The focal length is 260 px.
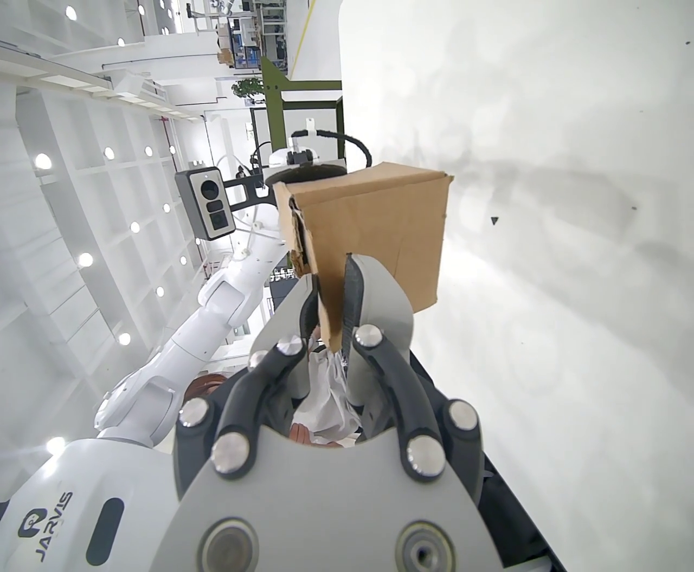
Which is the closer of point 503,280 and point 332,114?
point 503,280

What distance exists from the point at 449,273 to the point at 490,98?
181 millimetres

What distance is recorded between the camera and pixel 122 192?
501.3cm

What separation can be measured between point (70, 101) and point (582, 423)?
6.85 meters

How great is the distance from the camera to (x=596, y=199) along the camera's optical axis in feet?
0.46

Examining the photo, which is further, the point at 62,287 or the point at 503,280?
the point at 62,287

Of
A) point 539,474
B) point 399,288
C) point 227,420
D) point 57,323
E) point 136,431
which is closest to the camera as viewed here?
point 227,420

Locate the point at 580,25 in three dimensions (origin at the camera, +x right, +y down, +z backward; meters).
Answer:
(0.141, -0.144, -0.121)

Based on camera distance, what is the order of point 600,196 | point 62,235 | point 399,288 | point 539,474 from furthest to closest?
point 62,235 → point 539,474 → point 600,196 → point 399,288

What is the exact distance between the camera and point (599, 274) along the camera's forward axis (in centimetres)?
14.5

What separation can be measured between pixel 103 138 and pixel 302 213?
6.92 meters

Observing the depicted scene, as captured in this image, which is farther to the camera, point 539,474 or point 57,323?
point 57,323

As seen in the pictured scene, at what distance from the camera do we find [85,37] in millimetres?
3917

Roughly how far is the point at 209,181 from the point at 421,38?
0.28 metres

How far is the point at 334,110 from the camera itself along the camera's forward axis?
100.5cm

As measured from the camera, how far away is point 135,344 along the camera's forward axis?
191.43 inches

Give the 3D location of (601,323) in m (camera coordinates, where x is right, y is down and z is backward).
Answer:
(0.168, 0.029, -0.148)

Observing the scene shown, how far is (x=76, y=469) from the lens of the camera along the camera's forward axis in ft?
0.98

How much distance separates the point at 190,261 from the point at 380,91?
7.53 metres

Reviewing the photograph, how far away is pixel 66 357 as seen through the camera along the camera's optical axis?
12.059 ft

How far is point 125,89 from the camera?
452.7 cm

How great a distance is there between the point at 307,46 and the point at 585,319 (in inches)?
153.17

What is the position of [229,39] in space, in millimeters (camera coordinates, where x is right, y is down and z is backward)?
(-1779, -4020, -4058)
